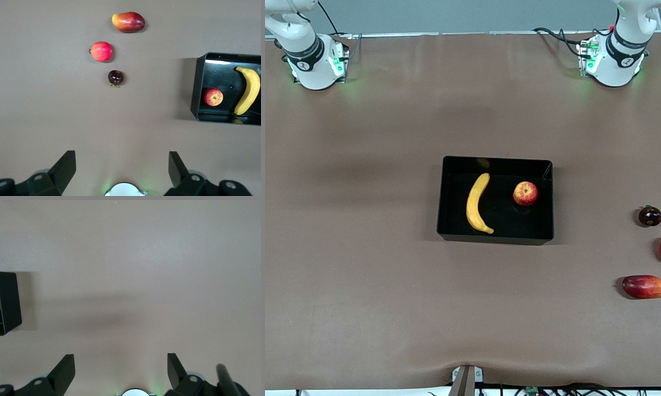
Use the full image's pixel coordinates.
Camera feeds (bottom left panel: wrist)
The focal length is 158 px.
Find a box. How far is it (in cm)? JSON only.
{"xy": [10, 302], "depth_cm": 60.0}
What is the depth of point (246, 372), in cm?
68.2
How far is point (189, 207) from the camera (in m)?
0.575
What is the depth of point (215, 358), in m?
0.678
